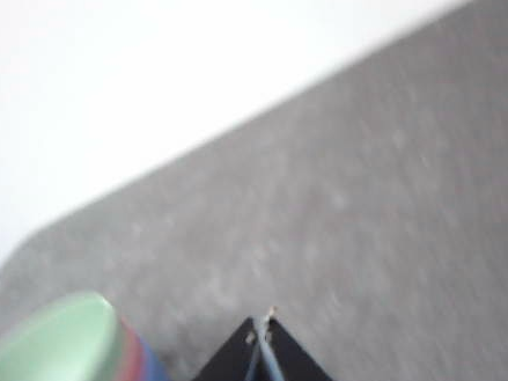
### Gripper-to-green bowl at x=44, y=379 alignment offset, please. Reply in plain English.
The offset is 17.3 centimeters to the left and 19.2 centimeters down.

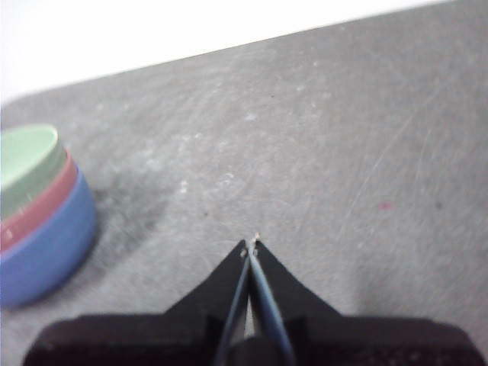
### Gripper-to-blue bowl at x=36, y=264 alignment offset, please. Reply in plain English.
The offset is 16.5 centimeters to the left and 8.4 centimeters down.

